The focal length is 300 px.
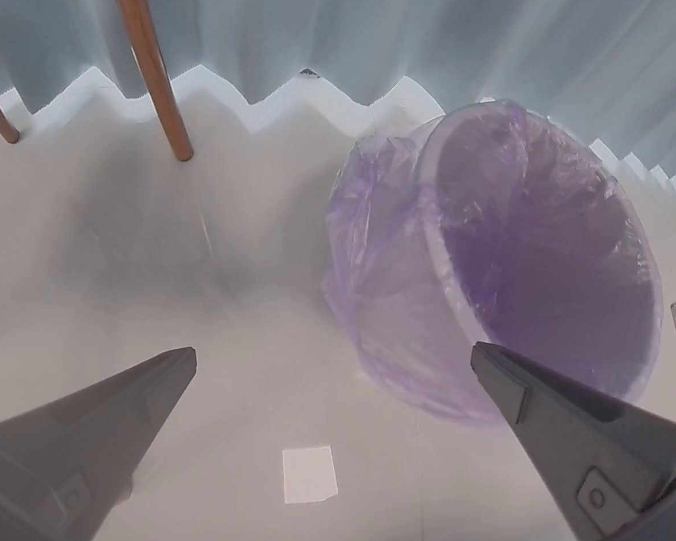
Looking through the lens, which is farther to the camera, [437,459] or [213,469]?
[437,459]

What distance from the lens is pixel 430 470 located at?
1.159ft

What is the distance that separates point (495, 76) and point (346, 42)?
0.270 metres

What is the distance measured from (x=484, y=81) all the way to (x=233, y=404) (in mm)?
602

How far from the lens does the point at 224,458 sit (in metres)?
0.295

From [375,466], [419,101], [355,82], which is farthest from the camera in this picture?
[419,101]

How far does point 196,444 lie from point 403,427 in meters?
0.241

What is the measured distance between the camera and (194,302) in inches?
13.14

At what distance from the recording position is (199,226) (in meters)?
0.361

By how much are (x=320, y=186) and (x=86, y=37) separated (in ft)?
1.534

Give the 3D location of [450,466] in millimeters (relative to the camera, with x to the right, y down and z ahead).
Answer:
(147, 265, 358)

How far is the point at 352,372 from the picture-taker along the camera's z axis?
1.171 feet

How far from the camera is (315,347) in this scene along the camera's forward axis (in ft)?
1.166

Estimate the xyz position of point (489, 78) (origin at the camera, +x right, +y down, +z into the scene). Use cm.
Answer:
(26.7, -31.5, 40.6)

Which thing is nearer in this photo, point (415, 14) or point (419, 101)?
point (415, 14)

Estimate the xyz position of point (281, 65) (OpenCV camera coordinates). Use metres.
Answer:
(-0.085, -0.306, 0.374)

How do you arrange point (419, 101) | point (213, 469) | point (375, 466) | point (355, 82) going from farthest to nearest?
point (419, 101)
point (355, 82)
point (375, 466)
point (213, 469)

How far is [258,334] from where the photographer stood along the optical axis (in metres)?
0.342

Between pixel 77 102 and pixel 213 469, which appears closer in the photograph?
pixel 213 469

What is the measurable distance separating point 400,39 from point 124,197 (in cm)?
45.8

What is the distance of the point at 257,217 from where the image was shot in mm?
384

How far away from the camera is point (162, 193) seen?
361 millimetres

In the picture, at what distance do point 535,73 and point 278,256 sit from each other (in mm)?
608
